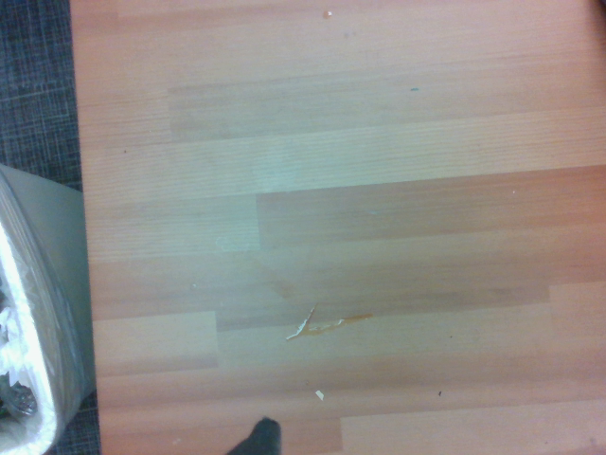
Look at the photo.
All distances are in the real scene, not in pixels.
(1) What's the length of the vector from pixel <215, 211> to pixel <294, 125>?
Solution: 8.8 cm
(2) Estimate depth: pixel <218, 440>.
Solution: 41.8 cm
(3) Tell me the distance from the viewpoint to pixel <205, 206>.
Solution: 42.8 cm
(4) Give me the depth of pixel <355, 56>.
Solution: 43.4 cm
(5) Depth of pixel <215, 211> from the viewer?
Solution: 42.8 cm
